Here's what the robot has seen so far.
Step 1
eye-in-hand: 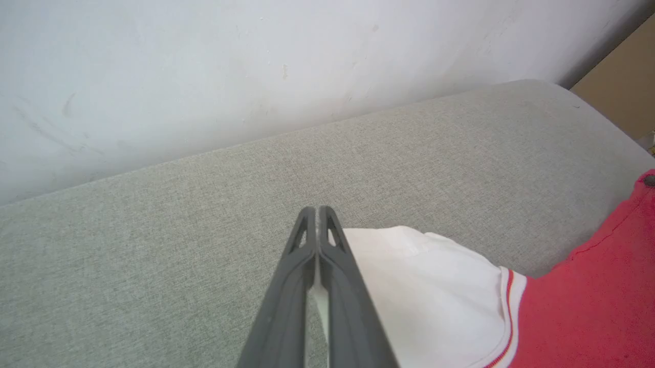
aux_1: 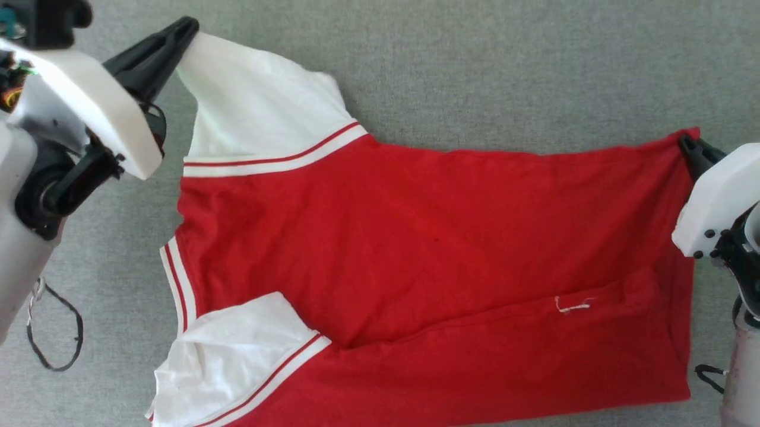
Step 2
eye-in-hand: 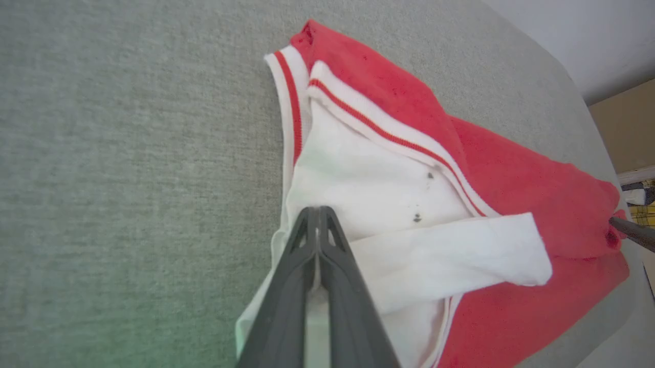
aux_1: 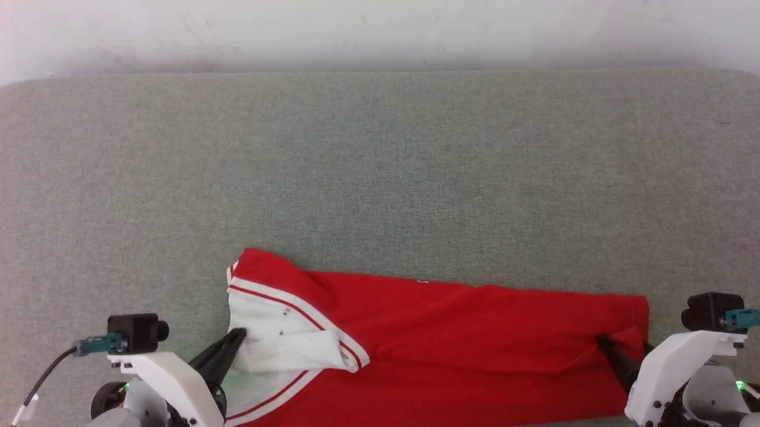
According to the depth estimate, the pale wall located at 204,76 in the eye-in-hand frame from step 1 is 11 in from the camera.
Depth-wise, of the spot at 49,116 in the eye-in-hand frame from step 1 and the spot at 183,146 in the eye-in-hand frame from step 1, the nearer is the spot at 49,116 in the eye-in-hand frame from step 1.
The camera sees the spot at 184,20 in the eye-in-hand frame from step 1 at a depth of 9 in.
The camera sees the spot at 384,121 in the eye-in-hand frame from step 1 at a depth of 12 in.
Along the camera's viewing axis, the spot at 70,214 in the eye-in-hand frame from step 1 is 7 in out.
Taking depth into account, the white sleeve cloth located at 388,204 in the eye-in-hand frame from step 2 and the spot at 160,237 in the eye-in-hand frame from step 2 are 3 in apart.
